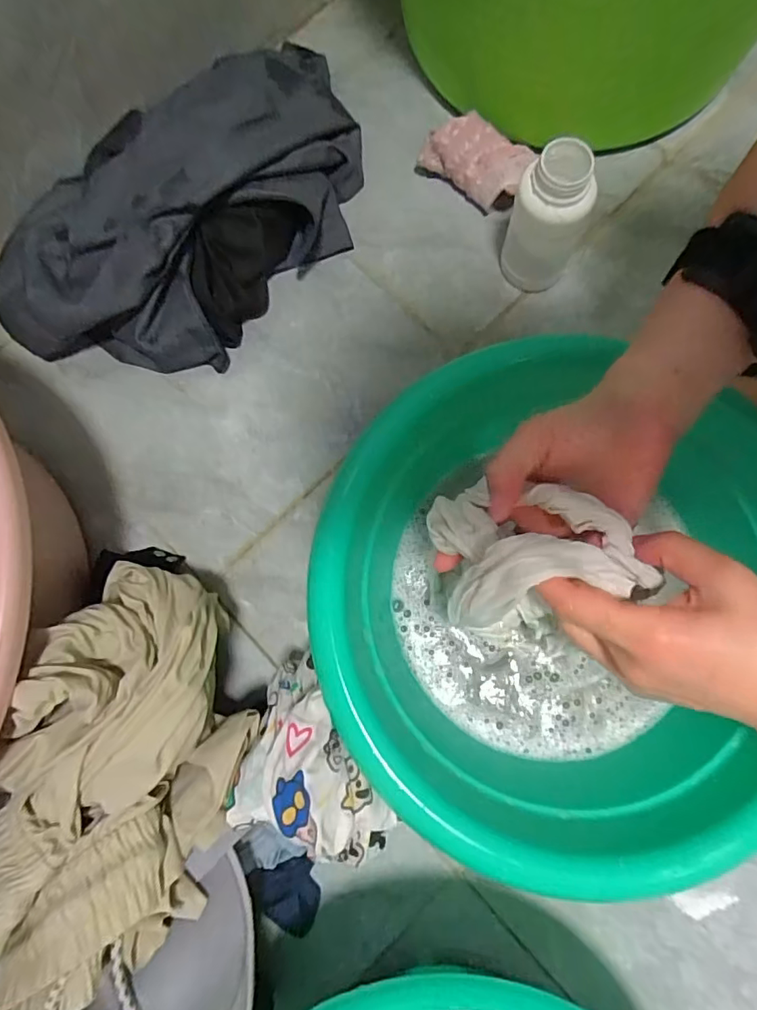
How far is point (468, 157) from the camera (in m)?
0.47
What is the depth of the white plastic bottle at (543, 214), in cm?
43.7
